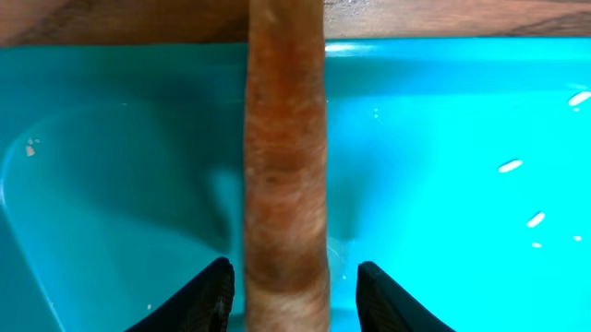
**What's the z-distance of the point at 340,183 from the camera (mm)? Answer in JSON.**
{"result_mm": 97}

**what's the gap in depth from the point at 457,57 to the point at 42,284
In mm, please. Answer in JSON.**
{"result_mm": 30}

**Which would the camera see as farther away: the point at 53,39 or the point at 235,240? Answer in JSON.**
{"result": "point at 235,240"}

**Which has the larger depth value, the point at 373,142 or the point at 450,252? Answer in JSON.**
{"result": "point at 450,252"}

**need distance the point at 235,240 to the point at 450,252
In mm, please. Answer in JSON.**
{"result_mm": 81}

